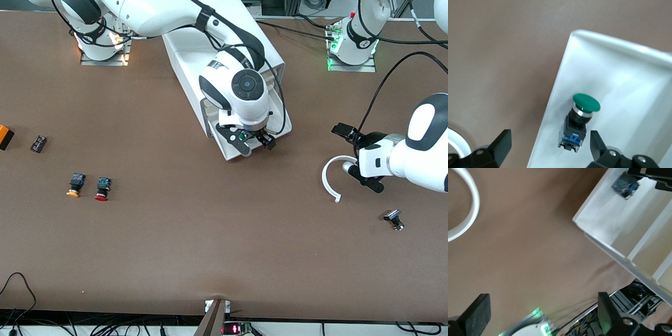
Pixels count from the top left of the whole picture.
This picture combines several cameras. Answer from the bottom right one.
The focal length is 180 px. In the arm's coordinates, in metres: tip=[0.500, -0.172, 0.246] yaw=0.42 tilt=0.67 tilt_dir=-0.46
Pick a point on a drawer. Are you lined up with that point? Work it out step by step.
Drawer: at (611, 232)
Going straight down, the gripper lands at: (492, 197)
Offset right in the image ≈ 0.253 m
Offset up in the image ≈ -0.121 m
Image right, in the arm's axes = (cos(yaw), sin(yaw)) = (cos(0.42), sin(0.42)) = (0.913, 0.408)
Image up, in the arm's axes = (-sin(yaw), cos(yaw)) = (-0.408, 0.913)
Move = offset right × image right + offset up × image up = 0.253 × (0.913, 0.408) + (-0.121) × (-0.408, 0.913) = (0.280, -0.007) m
Goal = tip + move = (0.500, -0.172) + (0.280, -0.007) = (0.780, -0.179) m
Length of the move = √(0.280² + (-0.007)²) = 0.280 m
Lined up (within 0.02 m)? 0.280 ≥ 0.02, so no
